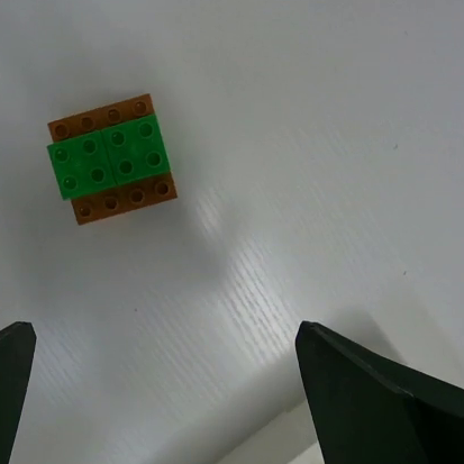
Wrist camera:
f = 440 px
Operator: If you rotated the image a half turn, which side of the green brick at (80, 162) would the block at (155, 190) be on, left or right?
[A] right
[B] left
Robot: [B]
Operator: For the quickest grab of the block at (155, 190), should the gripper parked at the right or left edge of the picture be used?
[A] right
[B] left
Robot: [B]
